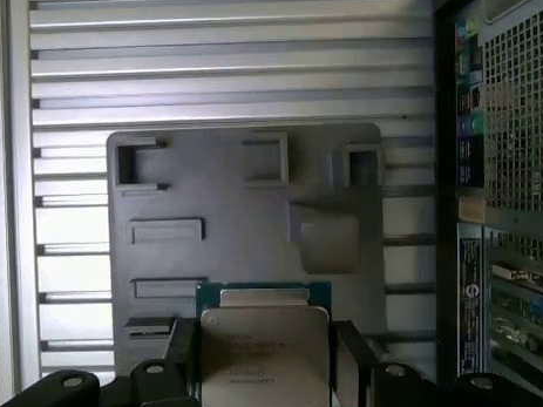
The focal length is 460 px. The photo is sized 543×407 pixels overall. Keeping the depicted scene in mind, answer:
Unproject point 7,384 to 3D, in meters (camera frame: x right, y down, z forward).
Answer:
(-0.215, 0.148, 0.359)

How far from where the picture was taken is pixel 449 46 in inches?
13.95

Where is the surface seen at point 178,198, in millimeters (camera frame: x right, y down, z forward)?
(-73, -4, 358)

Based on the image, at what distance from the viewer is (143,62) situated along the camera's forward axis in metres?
0.358

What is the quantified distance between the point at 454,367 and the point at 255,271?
16.8cm

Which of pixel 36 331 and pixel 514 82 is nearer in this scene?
pixel 514 82

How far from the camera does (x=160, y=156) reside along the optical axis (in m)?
0.356

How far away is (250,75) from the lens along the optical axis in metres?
0.364

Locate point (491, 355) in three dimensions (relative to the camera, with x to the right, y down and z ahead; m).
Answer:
(0.160, 0.111, 0.353)

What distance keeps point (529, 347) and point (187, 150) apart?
262 millimetres

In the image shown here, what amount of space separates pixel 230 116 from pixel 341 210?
0.376 ft

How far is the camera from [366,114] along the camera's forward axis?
0.373 meters

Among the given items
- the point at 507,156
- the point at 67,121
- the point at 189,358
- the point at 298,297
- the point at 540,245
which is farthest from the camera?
the point at 67,121

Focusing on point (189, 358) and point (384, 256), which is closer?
point (189, 358)

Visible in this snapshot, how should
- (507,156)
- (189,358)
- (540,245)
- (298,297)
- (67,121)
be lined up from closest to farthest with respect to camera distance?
(189,358) < (298,297) < (540,245) < (507,156) < (67,121)

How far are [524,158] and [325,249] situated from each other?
139mm

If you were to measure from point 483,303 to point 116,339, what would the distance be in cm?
28.3

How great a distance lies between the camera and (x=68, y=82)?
35.4 centimetres

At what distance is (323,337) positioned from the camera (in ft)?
0.456

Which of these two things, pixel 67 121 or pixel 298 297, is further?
pixel 67 121

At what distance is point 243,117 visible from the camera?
0.365 meters

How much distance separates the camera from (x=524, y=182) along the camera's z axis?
0.282 m

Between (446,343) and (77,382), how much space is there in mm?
338
